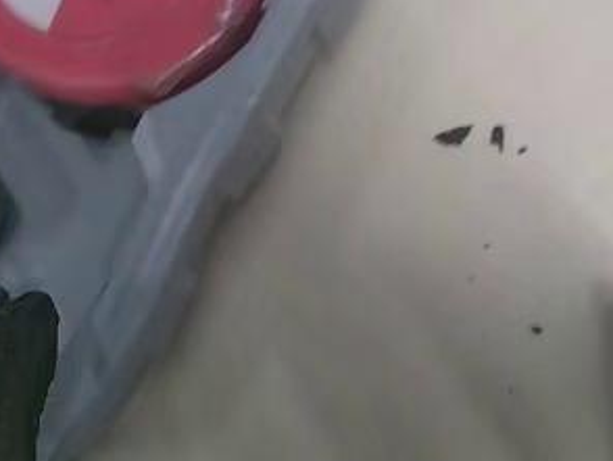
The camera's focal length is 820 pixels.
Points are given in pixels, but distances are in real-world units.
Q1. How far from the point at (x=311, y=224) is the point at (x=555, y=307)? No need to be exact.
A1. That's roughly 0.03 m.

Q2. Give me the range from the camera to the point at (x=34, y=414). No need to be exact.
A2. 0.09 m.

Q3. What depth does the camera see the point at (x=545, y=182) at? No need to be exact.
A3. Estimated at 0.11 m.

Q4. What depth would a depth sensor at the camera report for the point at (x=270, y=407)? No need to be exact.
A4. Somewhere near 0.11 m.

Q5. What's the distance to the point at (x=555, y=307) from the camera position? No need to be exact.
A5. About 0.10 m from the camera.

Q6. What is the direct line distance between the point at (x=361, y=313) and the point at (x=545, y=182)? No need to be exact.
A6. The distance is about 0.03 m.

